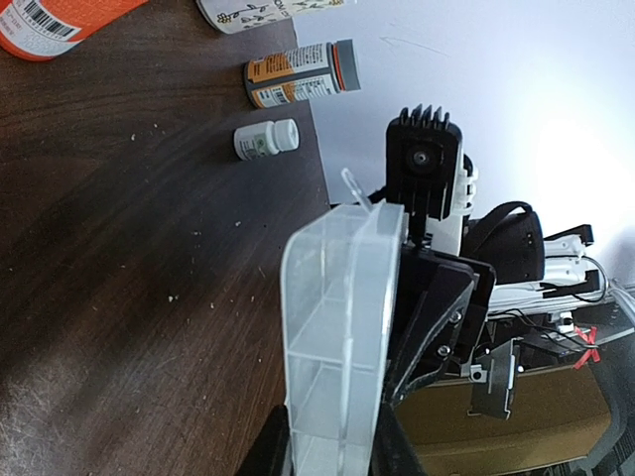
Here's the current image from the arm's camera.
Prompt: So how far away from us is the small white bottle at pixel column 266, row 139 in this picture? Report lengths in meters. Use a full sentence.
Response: The distance between the lens and the small white bottle at pixel column 266, row 139 is 0.256 m.

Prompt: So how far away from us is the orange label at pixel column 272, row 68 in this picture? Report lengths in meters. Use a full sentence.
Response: The distance between the lens and the orange label at pixel column 272, row 68 is 0.275 m.

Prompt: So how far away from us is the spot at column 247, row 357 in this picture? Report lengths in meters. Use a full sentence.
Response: The distance between the lens and the spot at column 247, row 357 is 0.254 m.

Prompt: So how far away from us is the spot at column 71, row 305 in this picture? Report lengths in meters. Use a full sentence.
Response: The distance between the lens and the spot at column 71, row 305 is 0.106 m.

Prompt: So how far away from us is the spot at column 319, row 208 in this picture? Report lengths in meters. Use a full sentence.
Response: The distance between the lens and the spot at column 319, row 208 is 0.553 m.

